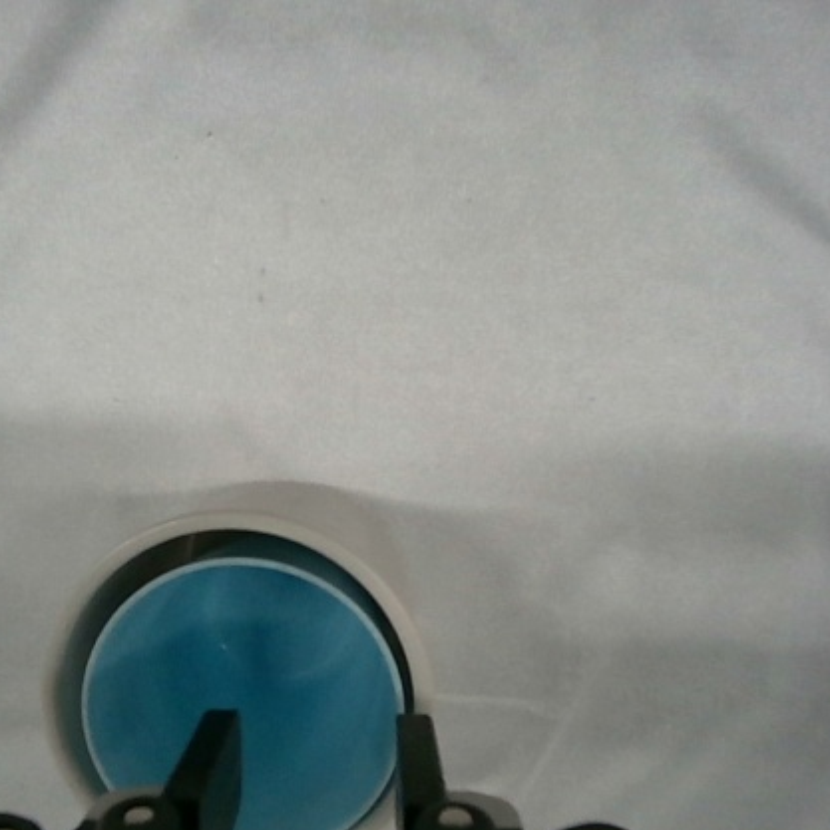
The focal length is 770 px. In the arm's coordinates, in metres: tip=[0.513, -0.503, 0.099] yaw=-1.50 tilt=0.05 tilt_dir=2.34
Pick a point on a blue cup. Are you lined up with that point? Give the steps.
Blue cup: at (259, 627)
Spot straight below the gripper: (329, 712)
Offset right in the picture ≈ -0.020 m
Offset up in the picture ≈ 0.017 m
Picture right, in the arm's axes = (cos(yaw), sin(yaw)) = (cos(-1.50), sin(-1.50)) = (0.071, -0.997)
Picture up, in the arm's axes = (-sin(yaw), cos(yaw)) = (0.997, 0.071)
Move = offset right × picture right + offset up × picture up = -0.020 × (0.071, -0.997) + 0.017 × (0.997, 0.071) = (0.016, 0.021) m
New position = tip + move = (0.513, -0.503) + (0.016, 0.021) = (0.529, -0.482) m
Length of the move = √(0.016² + 0.021²) = 0.026 m
Lined up (within 0.02 m)? 0.026 ≥ 0.02, so no
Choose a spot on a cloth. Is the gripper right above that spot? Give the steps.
Cloth: at (608, 289)
Spot straight below the gripper: (329, 712)
Offset right in the picture ≈ 0.088 m
Offset up in the picture ≈ 0.112 m
Picture right, in the arm's axes = (cos(yaw), sin(yaw)) = (cos(-1.50), sin(-1.50)) = (0.071, -0.997)
Picture up, in the arm's axes = (-sin(yaw), cos(yaw)) = (0.997, 0.071)
Move = offset right × picture right + offset up × picture up = 0.088 × (0.071, -0.997) + 0.112 × (0.997, 0.071) = (0.118, -0.080) m
New position = tip + move = (0.513, -0.503) + (0.118, -0.080) = (0.631, -0.583) m
Length of the move = √(0.118² + (-0.080)²) = 0.143 m
Lined up (within 0.02 m)? 0.143 ≥ 0.02, so no
